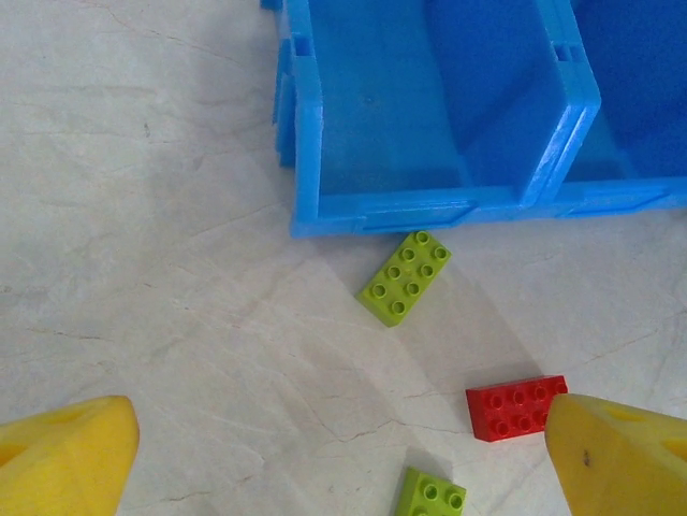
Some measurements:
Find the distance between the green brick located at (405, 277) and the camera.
0.274 m

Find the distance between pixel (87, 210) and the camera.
0.264 m

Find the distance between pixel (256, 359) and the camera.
0.261 m

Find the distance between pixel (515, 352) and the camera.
0.297 m

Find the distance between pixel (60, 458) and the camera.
0.069 m

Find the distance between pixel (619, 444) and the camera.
0.071 m

